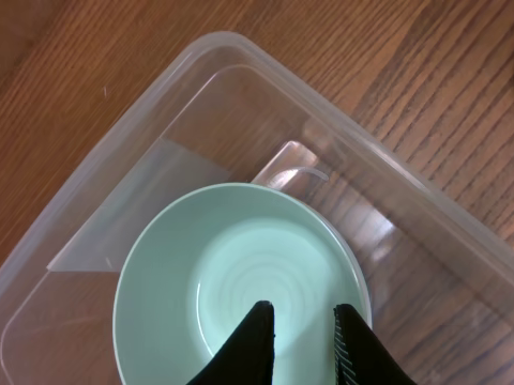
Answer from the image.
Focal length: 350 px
[request] Where is the container @ 480,324 vertically relative to where my hand is pointing, in the wrist camera image?
[reply] 6.8cm down.
[request] Q: how far are the fingertips from the teal cup @ 237,247?
[reply] About 10.6cm.
[request] Relative to my gripper, is the container @ 480,324 on the left or the right?
[reply] Right.
[request] If the end effector travels 10cm straight along where it's pointed, does it stop short of the container @ 480,324? Reply YES or NO.
[reply] NO.
